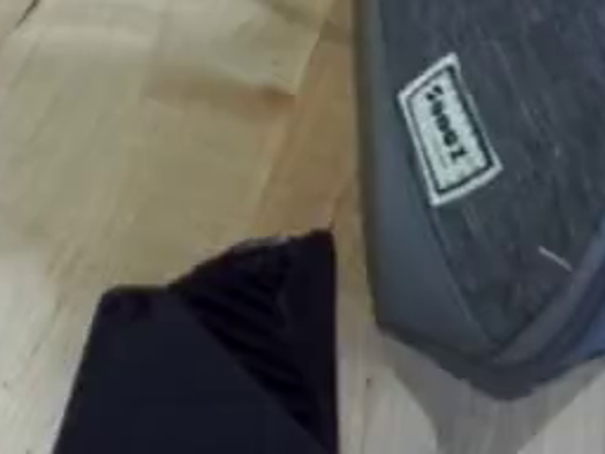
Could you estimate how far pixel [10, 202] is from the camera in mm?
237
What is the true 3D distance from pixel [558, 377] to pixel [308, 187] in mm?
89
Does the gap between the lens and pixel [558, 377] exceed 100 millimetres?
Yes
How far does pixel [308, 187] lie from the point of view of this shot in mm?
257
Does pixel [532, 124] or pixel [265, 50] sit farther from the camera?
pixel [265, 50]
